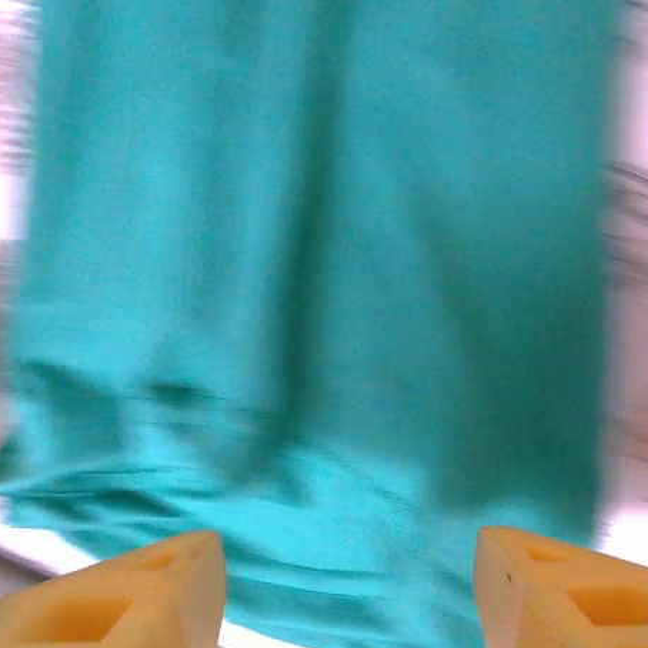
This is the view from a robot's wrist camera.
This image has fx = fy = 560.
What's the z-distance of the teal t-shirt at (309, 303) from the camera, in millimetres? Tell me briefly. Approximately 162 mm.
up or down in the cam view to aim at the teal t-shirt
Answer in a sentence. The gripper should go up.
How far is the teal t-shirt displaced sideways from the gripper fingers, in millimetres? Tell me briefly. 11 mm left, more or less.
